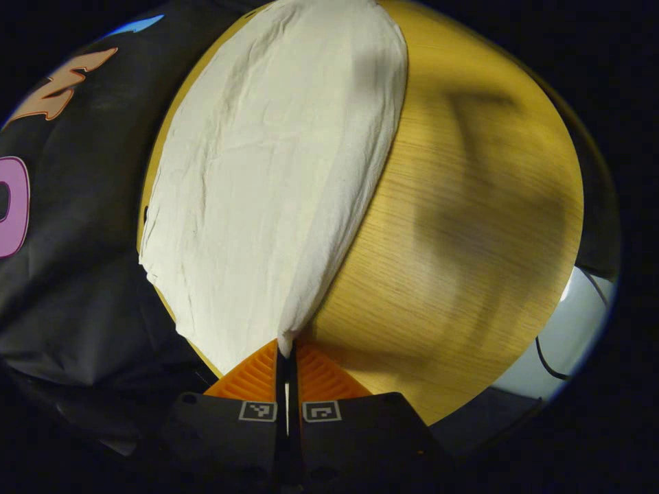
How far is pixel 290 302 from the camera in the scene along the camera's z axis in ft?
0.42

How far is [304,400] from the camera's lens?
2.69 inches

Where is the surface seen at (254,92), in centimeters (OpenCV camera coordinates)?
(-6.3, -17.3, 15.4)

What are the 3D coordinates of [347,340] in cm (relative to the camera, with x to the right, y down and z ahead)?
(1.2, 6.2, 11.9)

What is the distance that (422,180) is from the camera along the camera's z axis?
0.309 ft

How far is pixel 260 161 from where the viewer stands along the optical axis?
150 millimetres

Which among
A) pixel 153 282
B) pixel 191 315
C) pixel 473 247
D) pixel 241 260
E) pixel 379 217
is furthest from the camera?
pixel 153 282

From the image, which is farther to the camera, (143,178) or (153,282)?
(143,178)

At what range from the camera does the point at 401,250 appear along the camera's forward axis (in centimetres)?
10.3

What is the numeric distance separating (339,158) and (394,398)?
0.13 meters

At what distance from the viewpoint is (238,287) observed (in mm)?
167

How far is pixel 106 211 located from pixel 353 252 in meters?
0.61

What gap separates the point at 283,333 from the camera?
12.6 cm

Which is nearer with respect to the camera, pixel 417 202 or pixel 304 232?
pixel 417 202

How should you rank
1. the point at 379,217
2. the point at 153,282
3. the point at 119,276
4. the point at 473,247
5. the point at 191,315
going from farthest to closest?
1. the point at 119,276
2. the point at 153,282
3. the point at 191,315
4. the point at 379,217
5. the point at 473,247

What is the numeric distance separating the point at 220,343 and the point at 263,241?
146 millimetres

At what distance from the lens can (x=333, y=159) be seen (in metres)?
0.12

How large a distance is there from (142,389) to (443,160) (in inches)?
31.52

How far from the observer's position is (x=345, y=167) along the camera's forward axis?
108 mm

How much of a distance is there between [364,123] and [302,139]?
1.85 inches

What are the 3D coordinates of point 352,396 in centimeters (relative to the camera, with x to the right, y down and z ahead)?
(1.3, 7.0, 7.2)

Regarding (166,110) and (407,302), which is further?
(166,110)

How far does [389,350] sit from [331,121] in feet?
0.50
